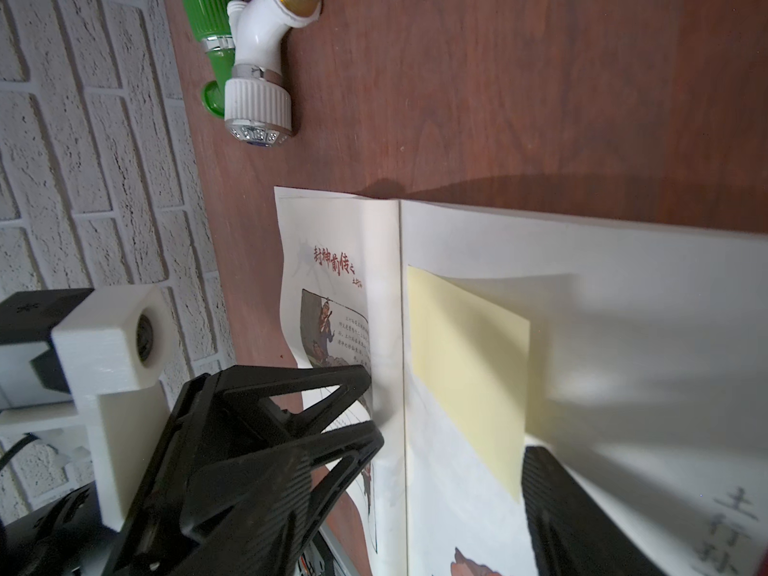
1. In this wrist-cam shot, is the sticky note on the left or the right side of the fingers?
right
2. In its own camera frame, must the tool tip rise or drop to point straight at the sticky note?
up
